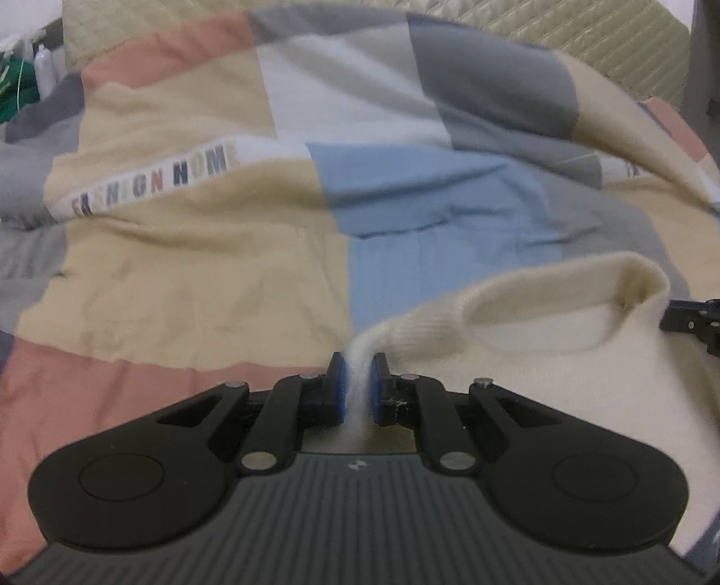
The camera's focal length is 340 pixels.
Operator: Is pixel (100, 125) or pixel (205, 198) the nearer one?
Robot: pixel (205, 198)
Operator: Is pixel (546, 120) or pixel (383, 519) the nearer one?
Robot: pixel (383, 519)
Operator: Is pixel (584, 38) or pixel (267, 326) the nearer one?
Robot: pixel (267, 326)
Operator: What depth does the camera see pixel (137, 120) at in cm? Digits only.
Robot: 25.5
Operator: distance from pixel (546, 120) to pixel (383, 519) in cm? Digits only.
Robot: 36.5
Operator: Report the point-to-point distance between pixel (267, 326) and pixel (205, 198). Measure in cm. Digits only.
Robot: 10.7
Operator: How far are pixel (137, 120) and pixel (100, 125) from each other in cm? Digits only.
Robot: 5.4
